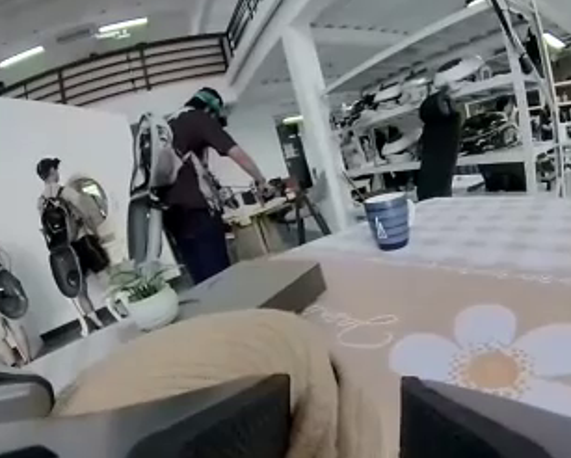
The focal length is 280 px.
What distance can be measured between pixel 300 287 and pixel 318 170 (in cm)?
269.8

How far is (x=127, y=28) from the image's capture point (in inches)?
233.31

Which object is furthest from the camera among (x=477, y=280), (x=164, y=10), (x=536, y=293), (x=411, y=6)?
(x=164, y=10)

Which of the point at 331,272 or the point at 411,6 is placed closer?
the point at 331,272

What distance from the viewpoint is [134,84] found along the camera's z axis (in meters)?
4.19

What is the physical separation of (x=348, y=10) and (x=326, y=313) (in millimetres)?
3698

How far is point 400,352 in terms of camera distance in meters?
0.22

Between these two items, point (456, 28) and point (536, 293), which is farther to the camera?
point (456, 28)

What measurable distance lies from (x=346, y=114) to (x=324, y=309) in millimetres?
2482

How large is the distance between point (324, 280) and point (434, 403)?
0.35 metres

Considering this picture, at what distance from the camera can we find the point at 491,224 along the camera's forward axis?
1.398 feet

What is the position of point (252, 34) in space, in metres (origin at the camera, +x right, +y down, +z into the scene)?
(-0.497, -2.390, 3.167)

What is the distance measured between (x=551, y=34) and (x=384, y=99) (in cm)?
402.3

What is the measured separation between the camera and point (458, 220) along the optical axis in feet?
1.65

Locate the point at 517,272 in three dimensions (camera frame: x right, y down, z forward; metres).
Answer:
(0.273, 0.051, 0.260)

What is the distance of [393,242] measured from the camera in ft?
1.49

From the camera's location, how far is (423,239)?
47.1cm

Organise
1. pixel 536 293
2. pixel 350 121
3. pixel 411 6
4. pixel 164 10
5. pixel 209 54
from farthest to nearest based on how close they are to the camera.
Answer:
1. pixel 164 10
2. pixel 209 54
3. pixel 411 6
4. pixel 350 121
5. pixel 536 293

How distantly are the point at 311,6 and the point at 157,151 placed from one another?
6.678ft

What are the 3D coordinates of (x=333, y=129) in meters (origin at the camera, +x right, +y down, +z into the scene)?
(0.464, -1.012, 2.738)

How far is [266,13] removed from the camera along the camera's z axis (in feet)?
8.88

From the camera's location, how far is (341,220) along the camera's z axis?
2968 millimetres

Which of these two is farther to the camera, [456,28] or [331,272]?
[456,28]
